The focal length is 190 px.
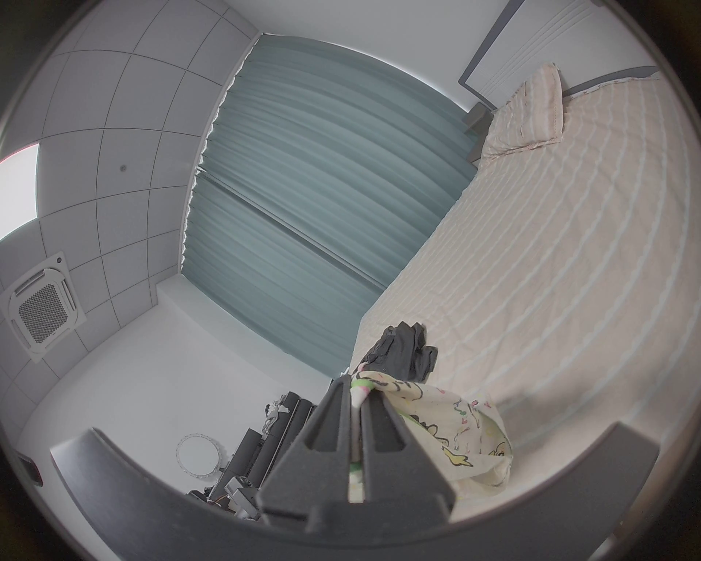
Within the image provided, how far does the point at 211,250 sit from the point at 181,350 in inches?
55.37

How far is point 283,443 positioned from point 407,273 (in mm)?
2106

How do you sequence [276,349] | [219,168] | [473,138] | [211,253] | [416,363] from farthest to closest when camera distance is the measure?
1. [276,349]
2. [211,253]
3. [219,168]
4. [473,138]
5. [416,363]

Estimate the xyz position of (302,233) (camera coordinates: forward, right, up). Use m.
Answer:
(1.733, -0.449, 0.452)

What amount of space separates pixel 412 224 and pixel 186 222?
2.766 meters

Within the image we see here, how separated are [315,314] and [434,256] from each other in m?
1.506

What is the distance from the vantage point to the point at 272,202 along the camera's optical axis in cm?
166.5

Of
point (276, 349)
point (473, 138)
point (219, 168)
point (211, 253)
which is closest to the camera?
point (473, 138)

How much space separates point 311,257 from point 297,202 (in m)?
0.542

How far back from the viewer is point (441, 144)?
1.245 m

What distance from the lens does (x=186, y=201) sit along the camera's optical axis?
70.32 inches

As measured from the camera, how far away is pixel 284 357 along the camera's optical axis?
94.76 inches

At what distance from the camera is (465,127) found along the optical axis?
115.7 cm

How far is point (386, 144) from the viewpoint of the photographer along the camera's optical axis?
1308 millimetres

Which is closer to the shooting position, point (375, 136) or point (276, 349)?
point (375, 136)

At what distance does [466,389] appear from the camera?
36.7cm

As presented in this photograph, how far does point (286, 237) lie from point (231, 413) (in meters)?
2.182

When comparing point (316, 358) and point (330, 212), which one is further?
point (316, 358)

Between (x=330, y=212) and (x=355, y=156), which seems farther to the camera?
(x=330, y=212)

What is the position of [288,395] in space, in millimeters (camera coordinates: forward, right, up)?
(2043, -752, -1397)

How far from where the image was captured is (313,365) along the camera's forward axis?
8.203 ft

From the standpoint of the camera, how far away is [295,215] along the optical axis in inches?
66.17

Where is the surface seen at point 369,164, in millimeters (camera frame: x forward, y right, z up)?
(1401, 162, 951)
